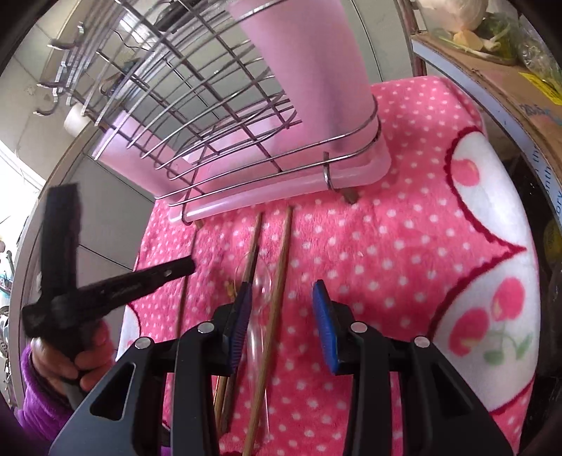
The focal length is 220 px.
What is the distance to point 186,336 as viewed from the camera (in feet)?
0.227

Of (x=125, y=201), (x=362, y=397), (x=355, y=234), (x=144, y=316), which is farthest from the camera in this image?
(x=125, y=201)

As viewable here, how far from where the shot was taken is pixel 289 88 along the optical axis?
110mm

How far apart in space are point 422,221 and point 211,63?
97.0 cm

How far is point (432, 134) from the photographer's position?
0.517 feet

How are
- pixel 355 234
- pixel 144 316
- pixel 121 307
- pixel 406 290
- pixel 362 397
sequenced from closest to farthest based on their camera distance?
pixel 362 397, pixel 406 290, pixel 355 234, pixel 144 316, pixel 121 307

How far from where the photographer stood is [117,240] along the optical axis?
730 millimetres

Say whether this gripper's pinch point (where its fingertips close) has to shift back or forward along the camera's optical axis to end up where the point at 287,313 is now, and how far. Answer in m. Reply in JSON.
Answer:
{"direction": "forward", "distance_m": 0.034}

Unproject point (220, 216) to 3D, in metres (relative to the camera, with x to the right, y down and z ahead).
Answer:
(-0.074, -0.019, 0.255)

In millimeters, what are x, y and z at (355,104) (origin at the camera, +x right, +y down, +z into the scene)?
(46, -79, 113)

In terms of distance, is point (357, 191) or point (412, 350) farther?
point (357, 191)

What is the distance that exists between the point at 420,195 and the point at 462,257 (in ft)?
0.201

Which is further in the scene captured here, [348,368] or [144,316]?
[144,316]

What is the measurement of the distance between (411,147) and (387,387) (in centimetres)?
19.7

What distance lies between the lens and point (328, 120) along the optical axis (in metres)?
0.124

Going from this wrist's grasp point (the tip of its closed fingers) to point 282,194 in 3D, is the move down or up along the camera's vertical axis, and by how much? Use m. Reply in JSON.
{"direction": "up", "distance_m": 0.068}

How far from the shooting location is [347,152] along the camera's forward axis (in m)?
0.146

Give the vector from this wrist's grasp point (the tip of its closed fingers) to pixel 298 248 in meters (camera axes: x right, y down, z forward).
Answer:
(0.013, -0.022, 0.055)

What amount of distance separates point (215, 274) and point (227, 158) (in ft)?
0.440

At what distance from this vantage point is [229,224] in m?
0.241

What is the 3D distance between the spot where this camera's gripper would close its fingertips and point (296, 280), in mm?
44

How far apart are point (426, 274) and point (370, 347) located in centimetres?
8.7

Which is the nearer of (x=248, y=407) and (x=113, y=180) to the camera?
(x=248, y=407)

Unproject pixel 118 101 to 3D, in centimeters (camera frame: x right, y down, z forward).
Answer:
(-85.1, -67.5, 72.4)

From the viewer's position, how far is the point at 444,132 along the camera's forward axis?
0.489ft

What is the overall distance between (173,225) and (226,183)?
0.108 m

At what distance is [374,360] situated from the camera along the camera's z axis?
0.060 metres
